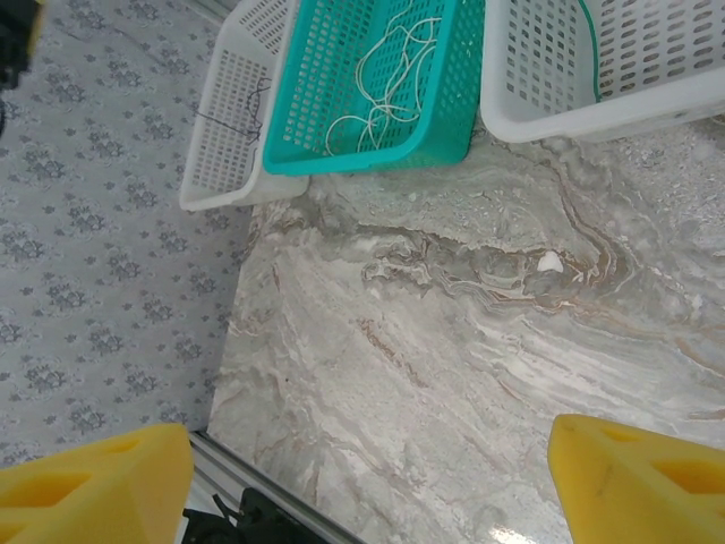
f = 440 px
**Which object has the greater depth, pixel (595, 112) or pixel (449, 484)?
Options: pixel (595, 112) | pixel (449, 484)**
pixel (449, 484)

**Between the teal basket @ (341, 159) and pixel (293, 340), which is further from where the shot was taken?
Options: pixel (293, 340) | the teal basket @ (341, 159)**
pixel (293, 340)

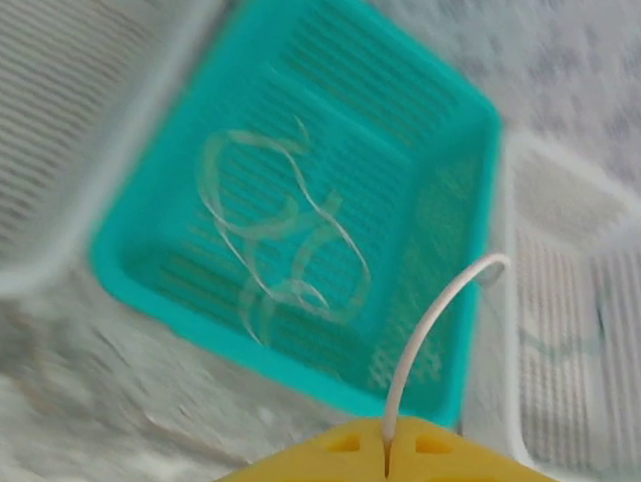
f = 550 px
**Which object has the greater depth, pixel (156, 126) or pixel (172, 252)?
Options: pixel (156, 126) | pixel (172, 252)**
pixel (172, 252)

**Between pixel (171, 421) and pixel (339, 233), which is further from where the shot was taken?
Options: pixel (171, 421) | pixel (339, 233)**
pixel (339, 233)

